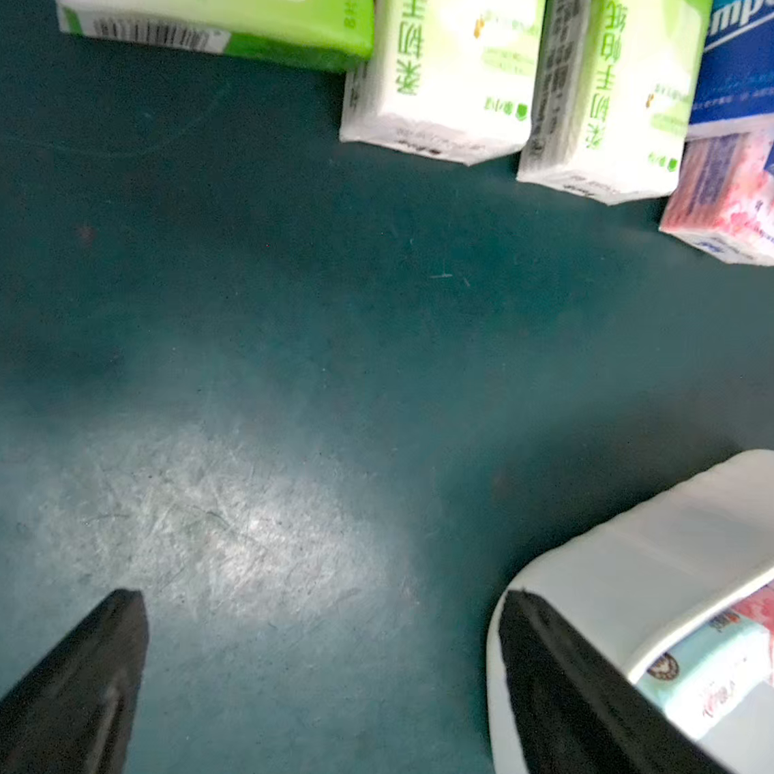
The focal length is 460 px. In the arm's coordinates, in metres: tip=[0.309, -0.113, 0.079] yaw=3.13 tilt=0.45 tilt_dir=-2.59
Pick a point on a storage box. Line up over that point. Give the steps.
Storage box: pixel (670, 531)
Going straight down, the gripper lands at: (250, 475)
Error right in the picture ≈ 0.185 m
Error up in the picture ≈ -0.047 m
Picture right, in the arm's axes = (cos(yaw), sin(yaw)) = (cos(3.13), sin(3.13)) = (-1.000, 0.012)
Picture up, in the arm's axes = (-sin(yaw), cos(yaw)) = (-0.012, -1.000)
Move = error right × picture right + error up × picture up = 0.185 × (-1.000, 0.012) + (-0.047) × (-0.012, -1.000) = (-0.184, 0.049) m
New position = tip + move = (0.309, -0.113) + (-0.184, 0.049) = (0.125, -0.064) m
Length of the move = √((-0.184)² + 0.049²) = 0.190 m
Lined up to begin with (within 0.02 m)? 0.190 ≥ 0.02, so no
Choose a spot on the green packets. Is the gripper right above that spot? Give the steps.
Green packets: pixel (450, 64)
Going straight down, the gripper lands at: (250, 475)
Error right in the picture ≈ 0.052 m
Error up in the picture ≈ 0.115 m
Picture right, in the arm's axes = (cos(yaw), sin(yaw)) = (cos(3.13), sin(3.13)) = (-1.000, 0.012)
Picture up, in the arm's axes = (-sin(yaw), cos(yaw)) = (-0.012, -1.000)
Move = error right × picture right + error up × picture up = 0.052 × (-1.000, 0.012) + 0.115 × (-0.012, -1.000) = (-0.053, -0.114) m
New position = tip + move = (0.309, -0.113) + (-0.053, -0.114) = (0.256, -0.227) m
Length of the move = √((-0.053)² + (-0.114)²) = 0.126 m
Lined up (within 0.02 m)? 0.126 ≥ 0.02, so no
